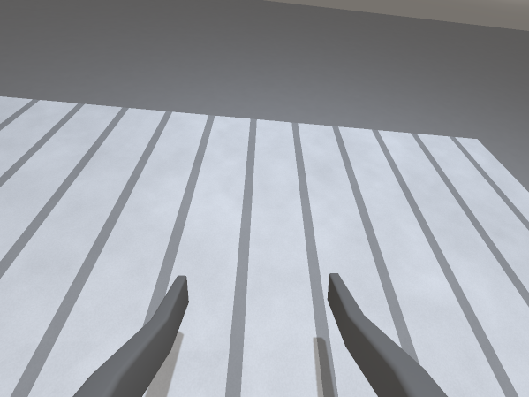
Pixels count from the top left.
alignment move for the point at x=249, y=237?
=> Move 0.6 centimetres left and 0.0 centimetres up to align with the point at x=249, y=237.
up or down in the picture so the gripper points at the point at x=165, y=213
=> Up in the wrist-cam view.
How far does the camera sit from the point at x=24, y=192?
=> Looks like 19.7 centimetres.
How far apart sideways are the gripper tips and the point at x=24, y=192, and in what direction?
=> Approximately 17.4 centimetres left.
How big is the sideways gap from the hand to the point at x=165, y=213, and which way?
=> I'd say 6.8 centimetres left.
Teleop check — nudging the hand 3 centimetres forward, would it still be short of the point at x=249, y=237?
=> Yes
